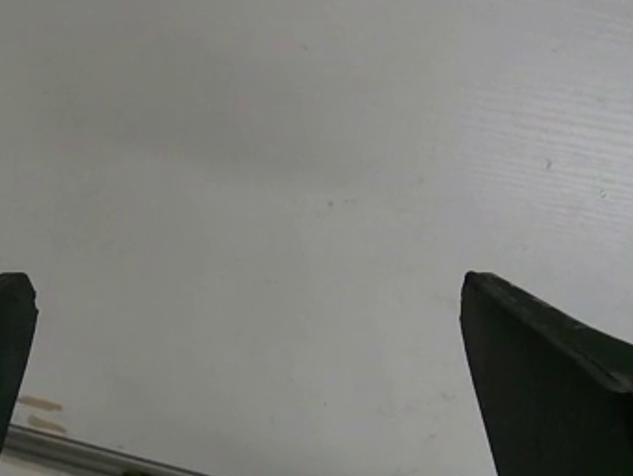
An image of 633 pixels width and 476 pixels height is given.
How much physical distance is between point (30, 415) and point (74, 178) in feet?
0.610

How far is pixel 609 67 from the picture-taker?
266mm

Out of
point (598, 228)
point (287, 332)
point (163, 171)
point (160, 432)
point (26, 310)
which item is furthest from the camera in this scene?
point (160, 432)

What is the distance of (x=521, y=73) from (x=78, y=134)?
0.191 m

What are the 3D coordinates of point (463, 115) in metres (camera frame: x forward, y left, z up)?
(0.286, -0.057, 0.048)

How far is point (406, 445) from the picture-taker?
397 millimetres

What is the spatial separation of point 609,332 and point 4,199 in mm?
292

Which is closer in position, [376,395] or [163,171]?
[163,171]

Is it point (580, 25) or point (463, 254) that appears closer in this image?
point (580, 25)

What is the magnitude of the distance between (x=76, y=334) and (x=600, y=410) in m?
0.348

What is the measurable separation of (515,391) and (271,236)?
221 mm

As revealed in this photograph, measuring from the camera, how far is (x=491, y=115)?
0.931ft

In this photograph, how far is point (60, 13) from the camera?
289 mm

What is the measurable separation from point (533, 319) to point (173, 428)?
0.345 metres

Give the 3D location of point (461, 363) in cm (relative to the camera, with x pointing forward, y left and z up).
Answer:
(35.8, -7.0, -6.0)

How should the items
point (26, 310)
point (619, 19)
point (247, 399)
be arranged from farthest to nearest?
1. point (247, 399)
2. point (619, 19)
3. point (26, 310)

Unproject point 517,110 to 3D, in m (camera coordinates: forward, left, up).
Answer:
(0.281, -0.077, 0.049)

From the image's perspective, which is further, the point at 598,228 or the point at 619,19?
the point at 598,228

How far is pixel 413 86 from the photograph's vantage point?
0.926ft

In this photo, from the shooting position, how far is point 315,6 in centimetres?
27.1

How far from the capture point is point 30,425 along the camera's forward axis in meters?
0.447

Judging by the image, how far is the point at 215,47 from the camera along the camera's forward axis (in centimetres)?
28.7

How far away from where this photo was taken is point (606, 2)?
25.3cm
